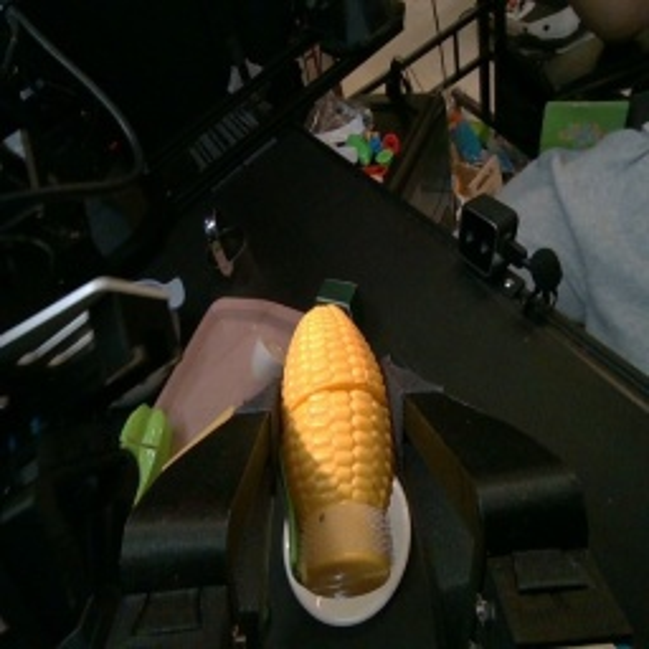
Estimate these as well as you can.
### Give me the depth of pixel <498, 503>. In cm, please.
Approximately 7.2 centimeters

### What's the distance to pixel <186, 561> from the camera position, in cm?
Approximately 6.9 centimeters

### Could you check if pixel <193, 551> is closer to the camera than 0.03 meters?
No

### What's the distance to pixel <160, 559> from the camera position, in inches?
Approximately 2.7 inches

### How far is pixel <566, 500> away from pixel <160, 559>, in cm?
Approximately 7.4 centimeters

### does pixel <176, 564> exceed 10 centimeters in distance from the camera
No

